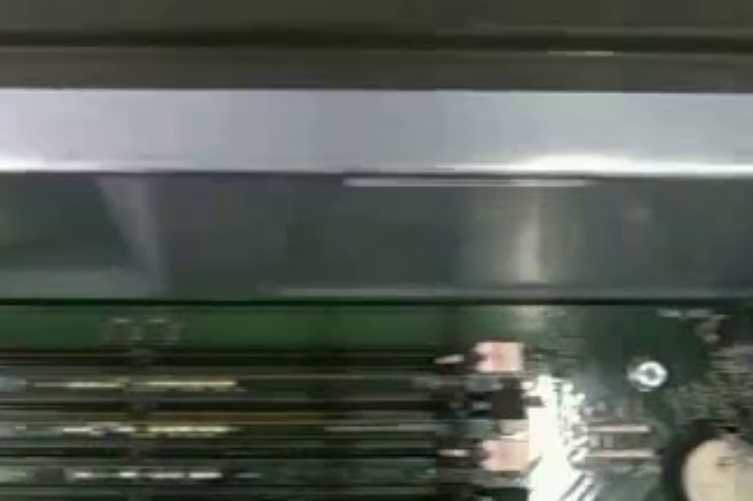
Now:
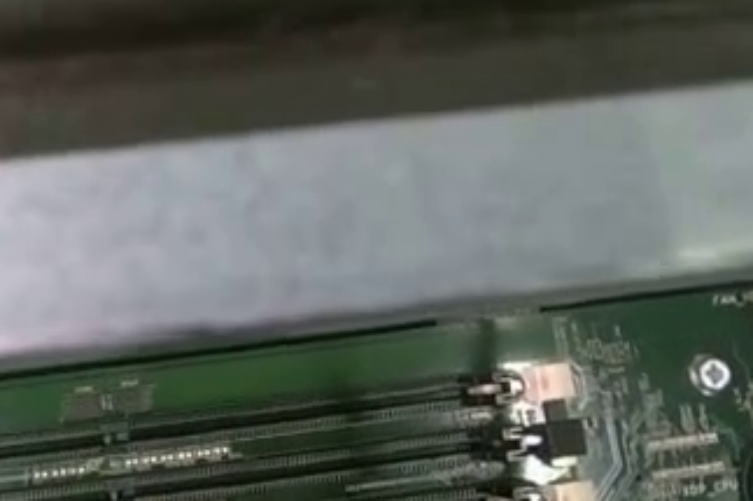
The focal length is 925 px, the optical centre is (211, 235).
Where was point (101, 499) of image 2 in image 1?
[124, 409]
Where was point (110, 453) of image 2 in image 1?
[136, 374]
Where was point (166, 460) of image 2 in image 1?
[181, 385]
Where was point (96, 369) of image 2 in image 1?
[133, 306]
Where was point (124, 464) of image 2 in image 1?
[146, 385]
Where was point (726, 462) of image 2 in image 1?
[652, 449]
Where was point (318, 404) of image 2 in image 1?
[310, 356]
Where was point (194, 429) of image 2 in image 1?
[207, 363]
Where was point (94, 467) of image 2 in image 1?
[121, 384]
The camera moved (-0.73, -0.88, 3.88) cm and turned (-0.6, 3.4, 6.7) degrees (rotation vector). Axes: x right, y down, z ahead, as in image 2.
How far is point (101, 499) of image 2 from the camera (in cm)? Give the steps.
Match in image 1: (124, 409)
Lens distortion: small
With the camera's turn undone = (124, 409) rotated by (0.6, -3.4, -6.7) degrees = (89, 412)
Shift in y = 412 - 499 = -87 px
Pixels from centre = 412 - 235 = 177 px
Depth = (focal length * move down - pixels from centre * move ahead) / shift = (925 * (-0.88) - 177 * 3.88) / (-87) = (-814 - 686.76) / (-87) = -1500.76 / (-87) = 17.3 cm
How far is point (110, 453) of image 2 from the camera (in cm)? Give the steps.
Match in image 1: (136, 374)
Lens distortion: small
With the camera's turn undone = (136, 374) rotated by (0.6, -3.4, -6.7) degrees = (97, 376)
Shift in y = 376 - 453 = -77 px
Pixels from centre = 376 - 235 = 141 px
Depth = (focal length * move down - pixels from centre * move ahead) / shift = (925 * (-0.88) - 141 * 3.88) / (-77) = (-814 - 547.08) / (-77) = -1361.08 / (-77) = 17.7 cm
